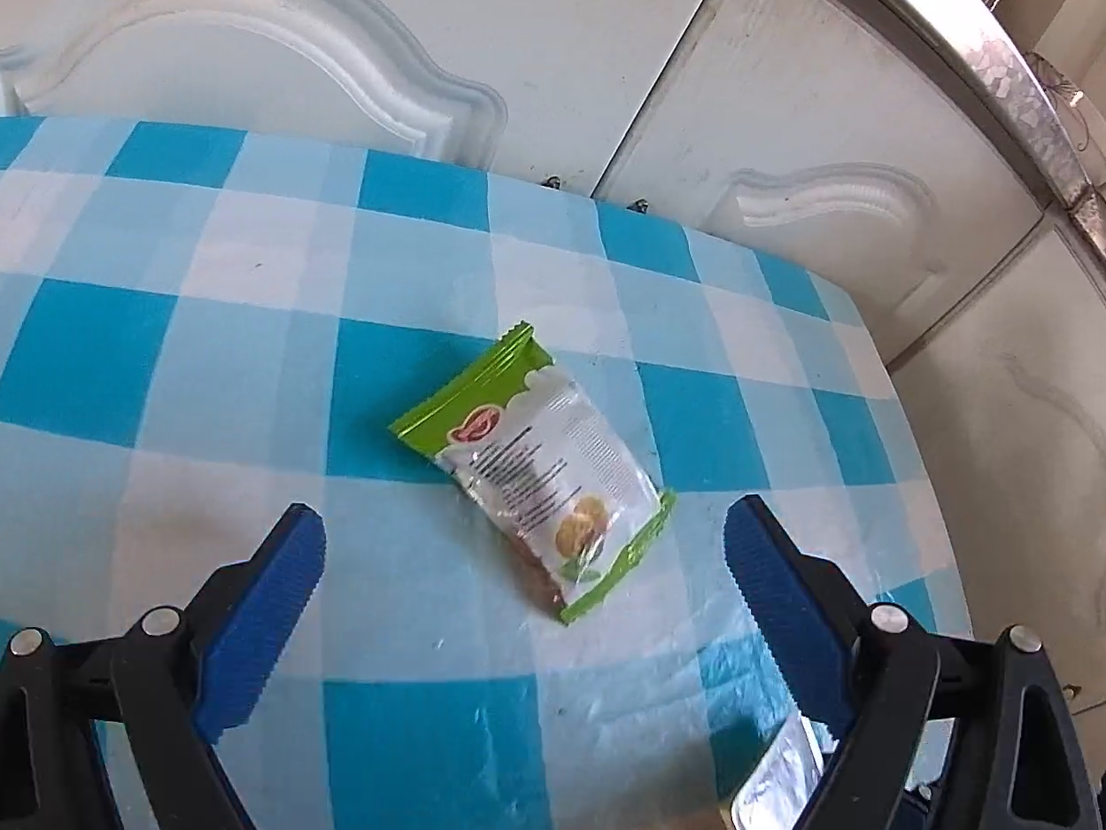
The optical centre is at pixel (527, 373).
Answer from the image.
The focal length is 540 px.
Can you work out the 3D position of the foil packet relative to the camera? Please use x right, y up, z forward and give the numbers in centimeters.
(8.6, -14.6, 12.5)
What is the position of the green-and-white snack wrapper in centimeters, measured from the camera along the axes x right, y up, z forward?
(0.3, -3.1, 14.1)
